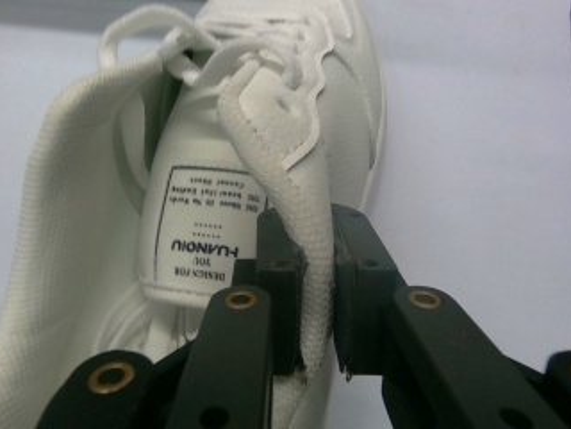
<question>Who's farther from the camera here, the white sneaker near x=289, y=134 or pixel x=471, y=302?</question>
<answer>pixel x=471, y=302</answer>
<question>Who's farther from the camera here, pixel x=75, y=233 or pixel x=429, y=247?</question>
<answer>pixel x=429, y=247</answer>
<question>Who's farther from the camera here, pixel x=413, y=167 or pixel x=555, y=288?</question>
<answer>pixel x=413, y=167</answer>
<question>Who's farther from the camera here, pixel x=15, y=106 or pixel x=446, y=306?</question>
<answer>pixel x=15, y=106</answer>
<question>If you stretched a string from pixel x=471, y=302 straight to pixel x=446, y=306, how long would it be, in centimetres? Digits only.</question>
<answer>11.9</answer>
